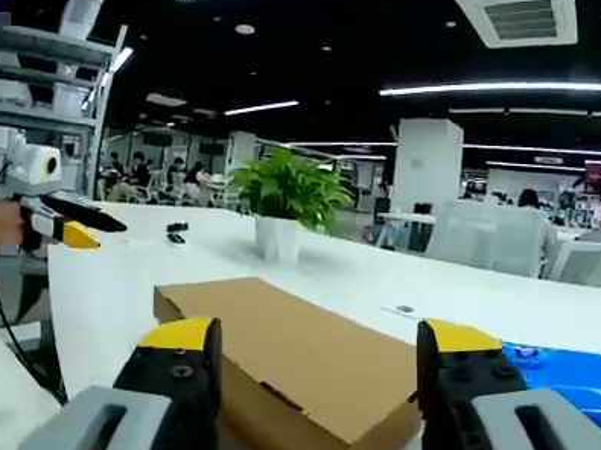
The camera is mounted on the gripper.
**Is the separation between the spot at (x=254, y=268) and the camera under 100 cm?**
yes

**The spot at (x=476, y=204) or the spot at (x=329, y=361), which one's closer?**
the spot at (x=329, y=361)

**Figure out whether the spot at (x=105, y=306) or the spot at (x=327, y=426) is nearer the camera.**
the spot at (x=327, y=426)

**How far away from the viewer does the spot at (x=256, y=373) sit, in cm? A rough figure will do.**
roughly 19 cm

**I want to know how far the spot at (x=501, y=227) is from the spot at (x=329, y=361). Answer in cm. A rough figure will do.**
roughly 106 cm

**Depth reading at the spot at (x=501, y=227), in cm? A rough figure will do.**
roughly 100 cm

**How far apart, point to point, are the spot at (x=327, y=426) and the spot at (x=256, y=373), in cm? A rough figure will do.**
roughly 6 cm

